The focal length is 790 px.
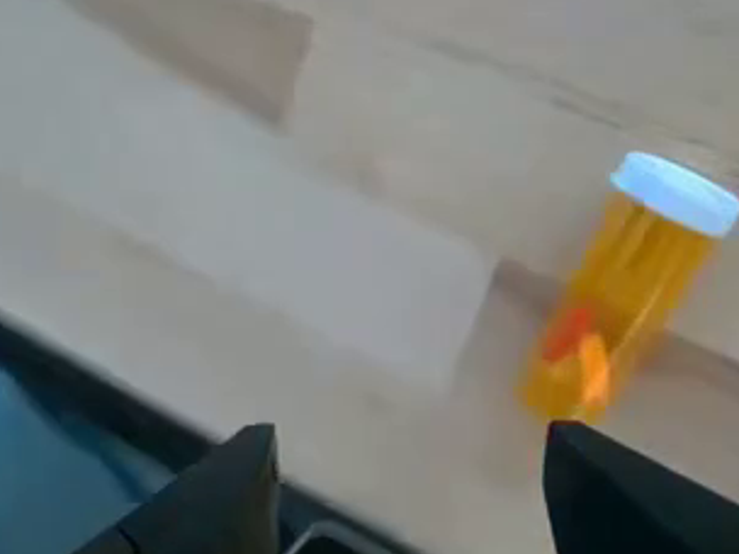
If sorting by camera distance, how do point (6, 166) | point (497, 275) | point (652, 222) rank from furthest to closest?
point (6, 166) > point (497, 275) > point (652, 222)

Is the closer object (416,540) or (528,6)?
(528,6)

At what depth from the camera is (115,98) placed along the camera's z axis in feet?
0.782

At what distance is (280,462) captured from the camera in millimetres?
243

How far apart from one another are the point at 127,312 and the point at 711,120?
0.584ft

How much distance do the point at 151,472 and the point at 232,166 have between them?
0.111 metres

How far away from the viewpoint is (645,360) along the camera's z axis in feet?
0.640

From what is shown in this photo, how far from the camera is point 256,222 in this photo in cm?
22.9

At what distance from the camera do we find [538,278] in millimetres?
201

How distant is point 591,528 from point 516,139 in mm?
124

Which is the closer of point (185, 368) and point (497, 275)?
point (497, 275)

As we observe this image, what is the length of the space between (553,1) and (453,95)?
0.031m

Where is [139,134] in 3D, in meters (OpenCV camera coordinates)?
(-0.069, -0.043, 0.238)

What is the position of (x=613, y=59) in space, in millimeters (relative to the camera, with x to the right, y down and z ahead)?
(56, -50, 184)

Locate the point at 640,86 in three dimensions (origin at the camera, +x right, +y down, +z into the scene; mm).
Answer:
(62, -43, 184)

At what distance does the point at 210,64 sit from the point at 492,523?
152 millimetres

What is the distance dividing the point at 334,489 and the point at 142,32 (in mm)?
147

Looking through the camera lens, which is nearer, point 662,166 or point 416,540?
point 662,166

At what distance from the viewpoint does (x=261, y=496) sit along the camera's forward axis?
8.5 cm

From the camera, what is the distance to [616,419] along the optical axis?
20.1 cm

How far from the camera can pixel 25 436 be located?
285 millimetres

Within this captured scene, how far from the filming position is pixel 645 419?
0.198m

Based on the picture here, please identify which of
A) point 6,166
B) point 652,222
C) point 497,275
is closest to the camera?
point 652,222
